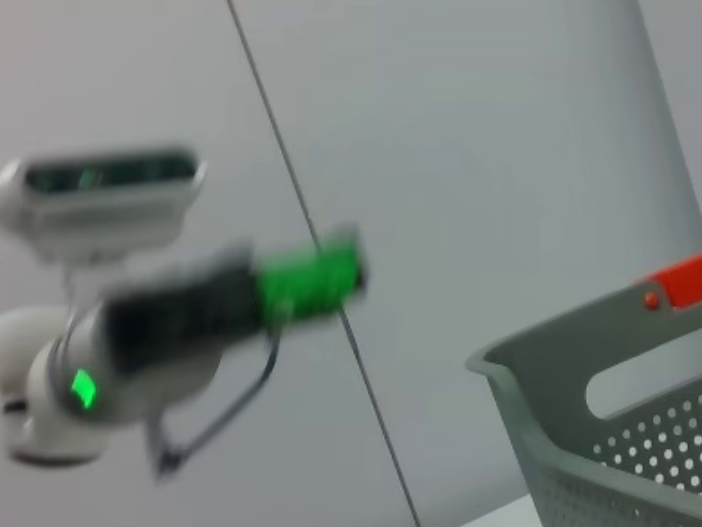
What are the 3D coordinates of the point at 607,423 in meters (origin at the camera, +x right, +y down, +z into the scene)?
(0.141, 0.088, 0.591)

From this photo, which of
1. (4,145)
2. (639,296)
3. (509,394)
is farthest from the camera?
(4,145)

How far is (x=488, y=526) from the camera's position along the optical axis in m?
0.883

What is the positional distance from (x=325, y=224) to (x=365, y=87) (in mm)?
118

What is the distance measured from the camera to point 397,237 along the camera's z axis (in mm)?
924

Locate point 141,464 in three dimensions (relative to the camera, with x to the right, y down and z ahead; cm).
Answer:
(-16.6, 16.0, 88.1)

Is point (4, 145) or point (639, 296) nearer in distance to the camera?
point (639, 296)

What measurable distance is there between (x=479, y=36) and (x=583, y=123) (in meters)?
0.120

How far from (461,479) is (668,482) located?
0.360 metres

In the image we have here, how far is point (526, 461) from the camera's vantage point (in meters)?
0.504

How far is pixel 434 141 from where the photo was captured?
0.928 meters

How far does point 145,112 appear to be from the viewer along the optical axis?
87.6cm

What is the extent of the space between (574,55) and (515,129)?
0.085m

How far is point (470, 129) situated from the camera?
93.5 centimetres

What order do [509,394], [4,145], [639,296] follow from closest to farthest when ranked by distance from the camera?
[509,394], [639,296], [4,145]

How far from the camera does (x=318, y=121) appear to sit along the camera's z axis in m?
0.906

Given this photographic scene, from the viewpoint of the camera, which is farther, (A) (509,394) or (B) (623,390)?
(B) (623,390)

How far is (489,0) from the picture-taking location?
0.934m

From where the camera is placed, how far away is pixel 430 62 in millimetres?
925

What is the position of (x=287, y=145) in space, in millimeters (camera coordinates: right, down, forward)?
(-51, -96, 901)

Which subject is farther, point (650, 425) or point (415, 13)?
point (415, 13)

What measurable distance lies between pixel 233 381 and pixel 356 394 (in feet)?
0.339

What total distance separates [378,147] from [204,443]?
281 millimetres
